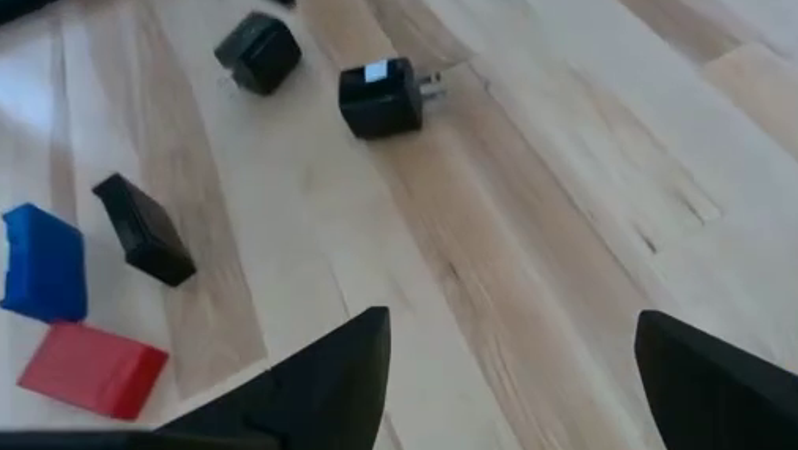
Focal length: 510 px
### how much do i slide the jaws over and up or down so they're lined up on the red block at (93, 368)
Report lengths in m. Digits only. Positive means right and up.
[-0.188, -0.084]

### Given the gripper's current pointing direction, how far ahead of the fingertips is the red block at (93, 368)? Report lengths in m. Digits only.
0.108

